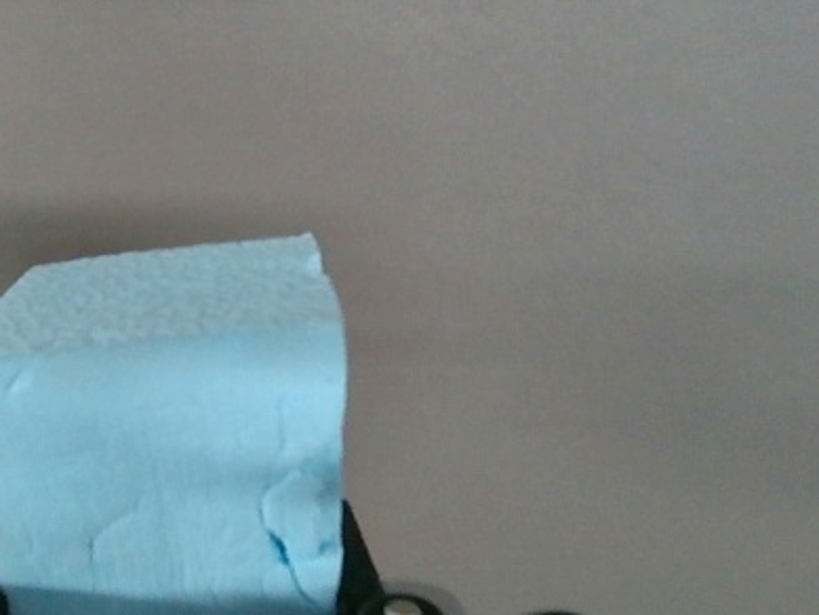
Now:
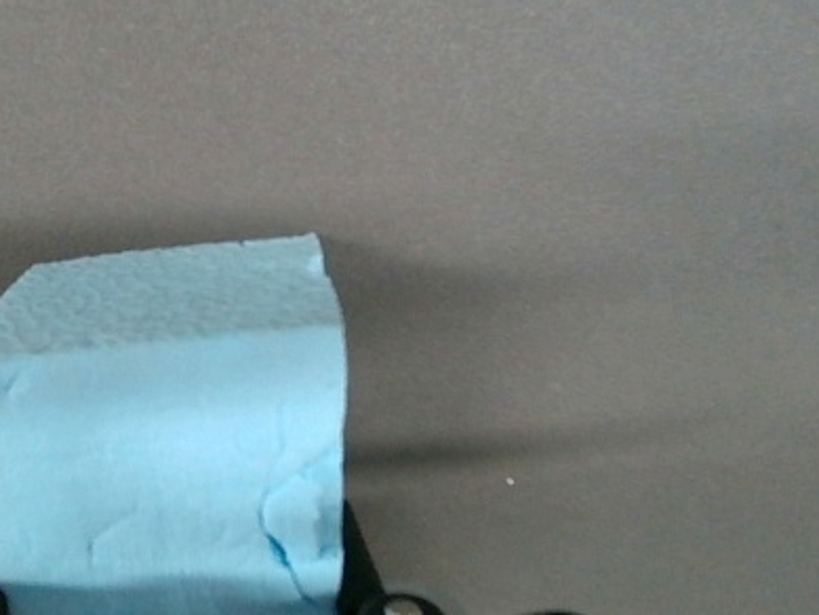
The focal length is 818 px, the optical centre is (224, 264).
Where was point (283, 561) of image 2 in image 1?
moved
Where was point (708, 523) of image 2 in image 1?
[418, 480]
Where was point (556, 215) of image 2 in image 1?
[355, 325]
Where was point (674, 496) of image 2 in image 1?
[403, 464]
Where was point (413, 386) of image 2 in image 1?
hidden
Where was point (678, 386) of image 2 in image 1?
[407, 412]
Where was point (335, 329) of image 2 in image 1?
moved
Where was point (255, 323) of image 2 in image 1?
moved
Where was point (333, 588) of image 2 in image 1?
moved
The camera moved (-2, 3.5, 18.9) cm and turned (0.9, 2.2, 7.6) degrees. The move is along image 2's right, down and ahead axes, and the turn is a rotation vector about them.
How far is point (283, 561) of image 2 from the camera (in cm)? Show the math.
Same point in image 1: it moved, so can't triangulate
Depth ≈ 11.6 cm
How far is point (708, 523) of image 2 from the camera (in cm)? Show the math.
Same point in image 1: (418, 480)
Lens distortion: small
Corrected for the turn = (418, 480) rotated by (-0.9, -2.2, -7.6) degrees = (413, 466)
Disparity in x = 413 - 708 = -295 px
Pixels from centre = 413 - 224 = 189 px
Depth = (focal length * move right - pixels from centre * move ahead) / disparity = (818 * (-2) - 189 * 18.9) / (-295) = (-1636 - 3572.1) / (-295) = -5208.1 / (-295) = 17.7 cm
